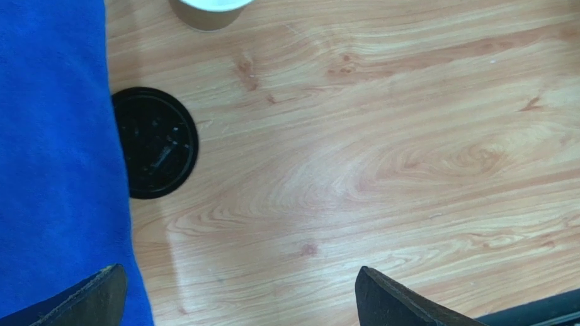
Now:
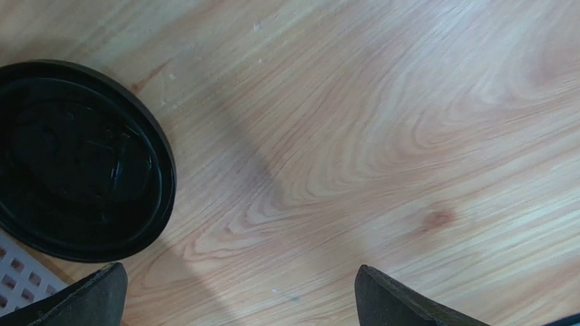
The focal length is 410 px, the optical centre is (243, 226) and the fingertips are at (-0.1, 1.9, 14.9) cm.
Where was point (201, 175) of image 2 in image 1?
[199, 179]
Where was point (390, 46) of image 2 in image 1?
[302, 151]
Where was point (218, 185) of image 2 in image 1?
[205, 188]
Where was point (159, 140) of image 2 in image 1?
[196, 151]
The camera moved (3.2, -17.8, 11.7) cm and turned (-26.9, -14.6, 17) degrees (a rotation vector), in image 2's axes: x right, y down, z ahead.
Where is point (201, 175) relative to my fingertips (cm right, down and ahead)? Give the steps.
Same point in image 1: (199, 179)
Lens distortion: small
With the camera's turn undone = (199, 179) rotated by (26.9, 14.6, -17) degrees = (259, -40)
Disparity in y = -40 - 175 = -215 px
Pixels from centre = -40 - 226 = -266 px
Depth = (focal length × move down - pixels from centre × move ahead) / disparity = (410 × (-17.8) - (-266) × 11.7) / (-215) = (-7298 - (-3112.2)) / (-215) = -4185.8 / (-215) = 19.5 cm
Right of the camera = (x - centre x) × depth / focal length = (201 - 243) × 19.5 / 410 = -2.0 cm
Down from the camera = (y - centre y) × depth / focal length = (175 - 226) × 19.5 / 410 = -2.4 cm
Offset = (right, down, depth) - fingertips = (-2.0, -2.4, 19.5) - (-0.1, 1.9, 14.9) = (-1.9, -4.3, 4.6) cm
Would closing now pinch that exact spot? no
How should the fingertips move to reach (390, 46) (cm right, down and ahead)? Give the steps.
Same point in image 1: (302, 151)
Lens distortion: small
With the camera's turn undone = (302, 151) rotated by (26.9, 14.6, -17) degrees = (377, -141)
Disparity in y = -141 - 46 = -187 px
Pixels from centre = -141 - 226 = -367 px
Depth = (focal length × move down - pixels from centre × move ahead) / disparity = (410 × (-17.8) - (-367) × 11.7) / (-187) = (-7298 - (-4293.9)) / (-187) = -3004.1 / (-187) = 16.1 cm
Right of the camera = (x - centre x) × depth / focal length = (390 - 243) × 16.1 / 410 = 5.8 cm
Down from the camera = (y - centre y) × depth / focal length = (46 - 226) × 16.1 / 410 = -7.1 cm
Offset = (right, down, depth) - fingertips = (5.8, -7.1, 16.1) - (-0.1, 1.9, 14.9) = (5.9, -9.0, 1.2) cm
Would closing now pinch that exact spot? no
